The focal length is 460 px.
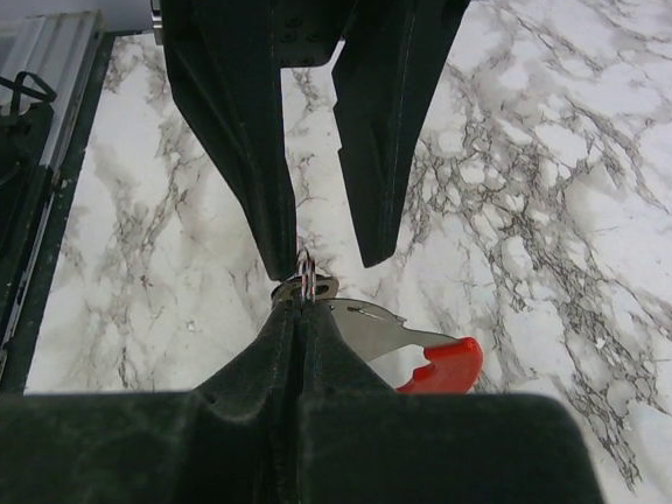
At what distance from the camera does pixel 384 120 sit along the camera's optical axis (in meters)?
0.135

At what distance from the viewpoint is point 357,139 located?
0.506ft

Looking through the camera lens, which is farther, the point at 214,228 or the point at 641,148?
the point at 641,148

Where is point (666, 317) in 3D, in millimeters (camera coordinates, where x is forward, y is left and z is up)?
(328, -236, -47)

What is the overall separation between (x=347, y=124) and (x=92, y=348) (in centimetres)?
26.7

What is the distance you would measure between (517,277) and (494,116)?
0.187m

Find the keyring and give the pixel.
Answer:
(308, 282)

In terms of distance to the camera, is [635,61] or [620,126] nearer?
[620,126]

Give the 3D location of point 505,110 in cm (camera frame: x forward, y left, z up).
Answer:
(46.0, -17.0, 14.2)

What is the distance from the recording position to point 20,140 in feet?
1.445

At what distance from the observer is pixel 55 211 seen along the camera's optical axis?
0.402 m

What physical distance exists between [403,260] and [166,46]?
0.256 meters

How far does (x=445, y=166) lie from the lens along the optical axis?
16.42 inches

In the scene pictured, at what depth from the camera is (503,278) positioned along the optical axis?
35.0 cm

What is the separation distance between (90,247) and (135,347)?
107 millimetres

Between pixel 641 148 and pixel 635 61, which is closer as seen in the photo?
pixel 641 148

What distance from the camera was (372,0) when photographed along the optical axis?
0.436 feet

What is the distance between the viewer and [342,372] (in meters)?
0.086
